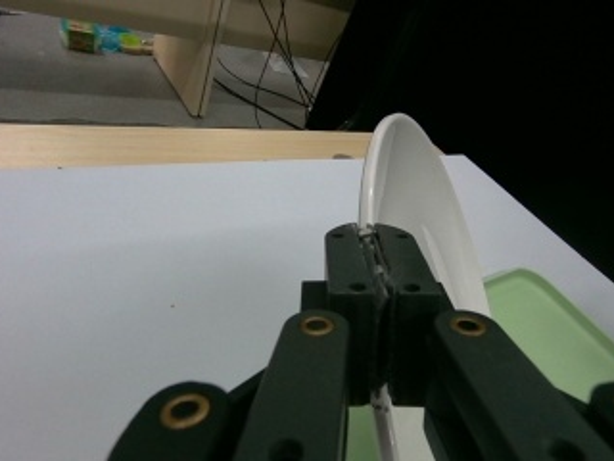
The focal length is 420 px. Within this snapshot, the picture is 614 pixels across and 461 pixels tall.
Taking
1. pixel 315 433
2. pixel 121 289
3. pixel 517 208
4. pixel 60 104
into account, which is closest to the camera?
pixel 315 433

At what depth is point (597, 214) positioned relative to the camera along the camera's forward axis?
971 mm

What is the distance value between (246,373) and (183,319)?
0.06 meters

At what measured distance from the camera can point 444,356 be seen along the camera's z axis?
6.6 cm

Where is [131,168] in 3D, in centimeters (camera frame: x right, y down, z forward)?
(-16.1, -5.8, 39.4)

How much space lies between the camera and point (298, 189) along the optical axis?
0.46 metres

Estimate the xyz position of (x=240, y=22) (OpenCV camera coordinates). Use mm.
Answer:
(-260, -825, 1663)

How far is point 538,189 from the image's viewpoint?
1090 millimetres

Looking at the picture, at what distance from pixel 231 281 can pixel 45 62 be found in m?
2.05

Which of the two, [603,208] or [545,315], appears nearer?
[545,315]

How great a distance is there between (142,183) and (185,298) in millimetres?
132

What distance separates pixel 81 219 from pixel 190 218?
0.08m

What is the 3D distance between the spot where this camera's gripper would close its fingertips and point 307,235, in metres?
0.29

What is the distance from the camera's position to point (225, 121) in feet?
6.36

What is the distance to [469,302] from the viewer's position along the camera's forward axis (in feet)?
0.73

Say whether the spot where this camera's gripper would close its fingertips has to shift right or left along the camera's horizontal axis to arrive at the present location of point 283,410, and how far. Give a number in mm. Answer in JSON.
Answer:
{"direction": "left", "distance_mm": 20}

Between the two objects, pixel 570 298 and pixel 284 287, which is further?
pixel 570 298

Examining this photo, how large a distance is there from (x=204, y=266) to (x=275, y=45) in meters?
1.64

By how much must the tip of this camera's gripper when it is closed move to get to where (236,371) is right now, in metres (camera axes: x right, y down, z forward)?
(-0.062, 0.085, 0.164)

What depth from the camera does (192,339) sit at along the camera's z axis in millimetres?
284

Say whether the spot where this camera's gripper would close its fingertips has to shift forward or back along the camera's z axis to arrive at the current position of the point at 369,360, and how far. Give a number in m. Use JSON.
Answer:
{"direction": "back", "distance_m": 0.030}

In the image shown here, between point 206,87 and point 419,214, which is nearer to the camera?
point 419,214

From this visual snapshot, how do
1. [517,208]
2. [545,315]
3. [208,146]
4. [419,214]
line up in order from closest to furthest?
[419,214], [545,315], [208,146], [517,208]

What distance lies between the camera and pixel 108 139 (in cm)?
45.4

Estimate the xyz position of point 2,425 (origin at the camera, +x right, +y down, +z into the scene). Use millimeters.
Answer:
(-151, 97, 215)

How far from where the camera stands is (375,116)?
1.56 meters

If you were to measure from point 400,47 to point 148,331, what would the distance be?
1.38m
